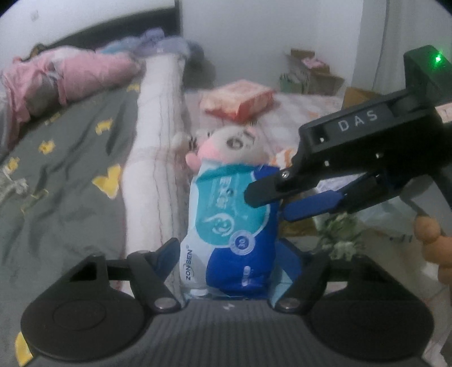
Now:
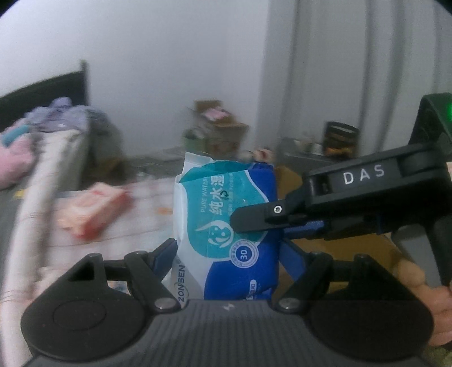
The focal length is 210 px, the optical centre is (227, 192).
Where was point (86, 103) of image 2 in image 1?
[180, 36]
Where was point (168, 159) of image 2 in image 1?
hidden
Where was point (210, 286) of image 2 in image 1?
moved
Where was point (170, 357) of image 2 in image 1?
on the gripper
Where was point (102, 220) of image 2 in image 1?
[254, 108]
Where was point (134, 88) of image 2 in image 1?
[230, 28]
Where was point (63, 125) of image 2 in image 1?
[161, 50]
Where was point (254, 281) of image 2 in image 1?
moved
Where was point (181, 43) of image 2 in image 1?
out of view
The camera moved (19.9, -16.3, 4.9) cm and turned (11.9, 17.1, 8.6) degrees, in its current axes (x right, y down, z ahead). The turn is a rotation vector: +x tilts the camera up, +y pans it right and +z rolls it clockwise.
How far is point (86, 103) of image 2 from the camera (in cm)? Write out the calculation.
Match in image 1: (180, 36)
Lens distortion: too large to triangulate
Depth ~ 135.9 cm
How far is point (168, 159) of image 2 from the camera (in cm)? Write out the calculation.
Match in image 1: hidden, so can't triangulate
Depth ~ 183.6 cm
